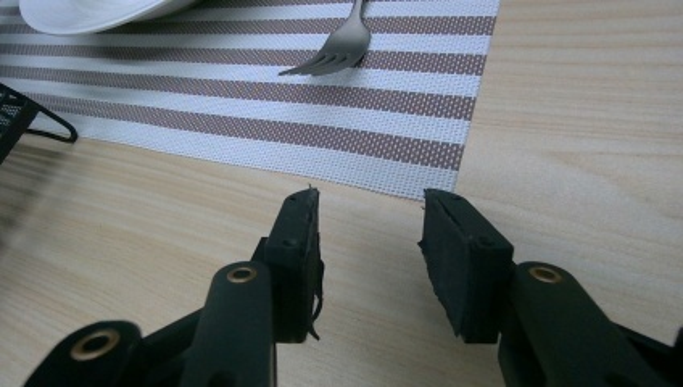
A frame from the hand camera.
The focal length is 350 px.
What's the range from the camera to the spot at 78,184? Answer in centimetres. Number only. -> 19.3
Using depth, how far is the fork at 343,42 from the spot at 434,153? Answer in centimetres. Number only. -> 7.8
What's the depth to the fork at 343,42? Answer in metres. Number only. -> 0.174
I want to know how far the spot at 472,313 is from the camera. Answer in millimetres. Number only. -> 73
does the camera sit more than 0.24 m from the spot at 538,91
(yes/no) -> No
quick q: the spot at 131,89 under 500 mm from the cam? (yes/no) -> Yes
